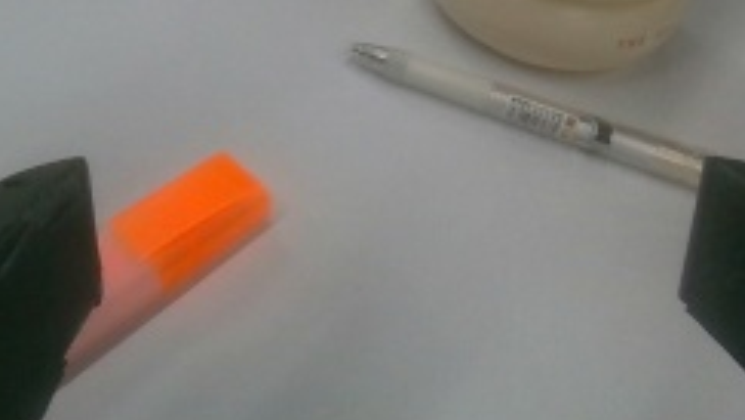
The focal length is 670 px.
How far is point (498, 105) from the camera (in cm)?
23.0
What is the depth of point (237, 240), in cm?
18.8
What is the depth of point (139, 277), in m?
0.168
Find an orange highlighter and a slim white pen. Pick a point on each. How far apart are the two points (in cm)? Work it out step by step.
Orange highlighter: pixel (170, 237), depth: about 17.3 cm
Slim white pen: pixel (626, 145), depth: about 22.2 cm
Offset in the image plane: about 14.4 cm
Depth offset = 22.2 - 17.3 = 4.9 cm
Total distance = sqrt(offset in the image plane^2 + depth offset^2) = sqrt(14.4^2 + 4.9^2) = 15.2 cm
